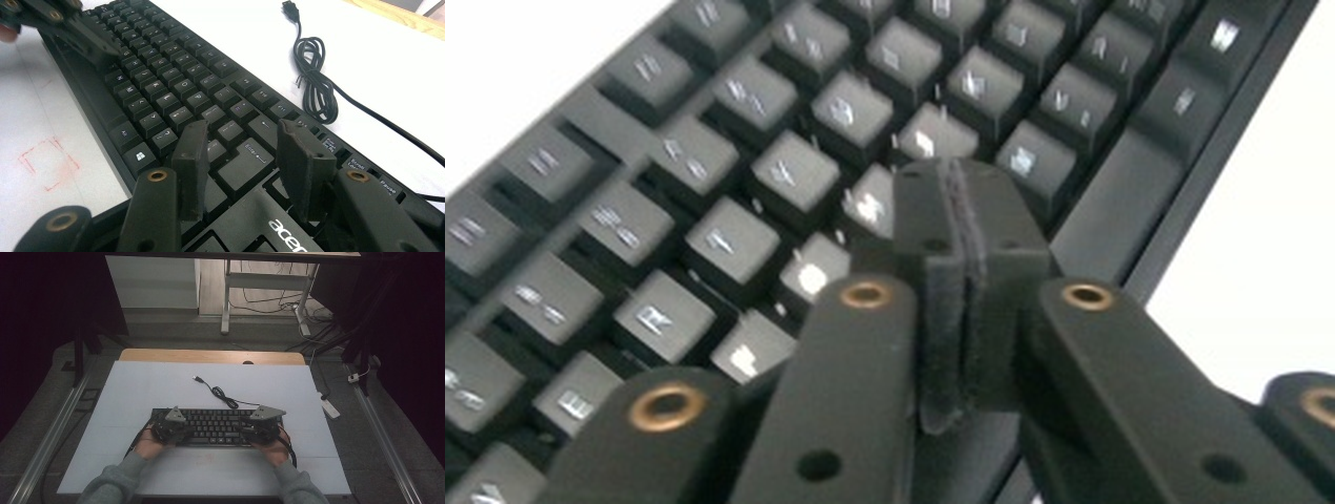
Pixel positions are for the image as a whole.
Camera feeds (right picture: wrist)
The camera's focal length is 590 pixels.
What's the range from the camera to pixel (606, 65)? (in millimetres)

130

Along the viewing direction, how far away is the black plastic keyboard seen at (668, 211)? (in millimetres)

116

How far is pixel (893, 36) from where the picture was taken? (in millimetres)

133

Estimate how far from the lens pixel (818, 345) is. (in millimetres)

69

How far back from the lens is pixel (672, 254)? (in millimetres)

116

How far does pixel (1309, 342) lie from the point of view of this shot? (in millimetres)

131

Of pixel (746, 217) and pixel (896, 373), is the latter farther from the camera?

No.

